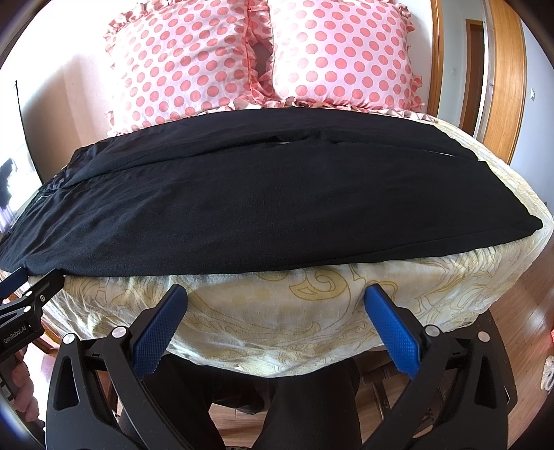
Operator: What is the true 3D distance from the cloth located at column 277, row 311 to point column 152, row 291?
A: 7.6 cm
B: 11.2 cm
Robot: A
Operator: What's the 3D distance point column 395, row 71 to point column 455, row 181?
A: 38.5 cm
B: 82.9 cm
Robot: A
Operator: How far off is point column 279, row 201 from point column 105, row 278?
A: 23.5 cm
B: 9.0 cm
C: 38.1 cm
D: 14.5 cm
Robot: D
